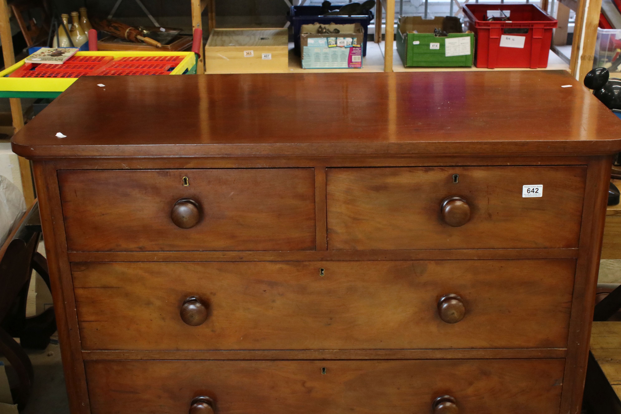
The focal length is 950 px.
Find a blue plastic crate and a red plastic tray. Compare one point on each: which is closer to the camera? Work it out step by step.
Blue plastic crate: at (315, 17), depth ≈ 370.3 cm
Red plastic tray: at (100, 67), depth ≈ 272.7 cm
Compare the depths: 272.7 < 370.3
Closer: red plastic tray
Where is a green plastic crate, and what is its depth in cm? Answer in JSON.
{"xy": [432, 43], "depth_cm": 358.4}
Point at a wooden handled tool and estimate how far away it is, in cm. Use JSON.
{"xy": [123, 31], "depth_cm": 371.4}
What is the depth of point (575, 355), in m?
2.263
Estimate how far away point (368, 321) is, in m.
2.260
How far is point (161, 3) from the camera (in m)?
4.050
